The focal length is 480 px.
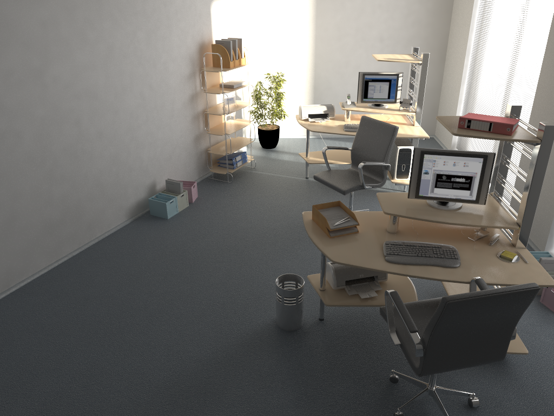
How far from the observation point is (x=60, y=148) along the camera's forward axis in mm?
4201

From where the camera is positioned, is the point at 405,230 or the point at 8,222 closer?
the point at 405,230

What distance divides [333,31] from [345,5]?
0.39m

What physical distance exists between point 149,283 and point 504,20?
4954mm

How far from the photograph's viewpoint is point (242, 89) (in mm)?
6879

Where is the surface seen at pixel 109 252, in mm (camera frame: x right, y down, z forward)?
(-1602, 426, 4576)

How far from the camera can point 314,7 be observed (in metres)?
6.87

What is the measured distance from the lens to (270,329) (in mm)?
3571

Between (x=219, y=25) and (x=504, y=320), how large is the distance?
4.83 metres

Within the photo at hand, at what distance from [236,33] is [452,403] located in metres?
5.04

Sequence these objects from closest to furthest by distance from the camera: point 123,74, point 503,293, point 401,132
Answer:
point 503,293 → point 123,74 → point 401,132

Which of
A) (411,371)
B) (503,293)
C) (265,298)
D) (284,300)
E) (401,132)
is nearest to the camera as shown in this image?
(503,293)

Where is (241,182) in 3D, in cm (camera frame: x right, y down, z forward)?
(-45, -32, 607)

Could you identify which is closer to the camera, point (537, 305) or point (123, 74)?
point (537, 305)

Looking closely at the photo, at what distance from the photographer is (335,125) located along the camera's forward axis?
575 cm

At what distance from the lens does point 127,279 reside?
13.7 feet

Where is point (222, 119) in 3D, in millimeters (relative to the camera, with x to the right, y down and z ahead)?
(-712, -1140, 6220)

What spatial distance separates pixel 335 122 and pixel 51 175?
10.6 ft

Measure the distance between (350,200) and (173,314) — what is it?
2175mm

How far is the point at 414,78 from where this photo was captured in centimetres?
590

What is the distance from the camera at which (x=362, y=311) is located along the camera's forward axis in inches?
148

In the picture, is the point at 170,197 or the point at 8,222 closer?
the point at 8,222

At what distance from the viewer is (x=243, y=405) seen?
2.95 m
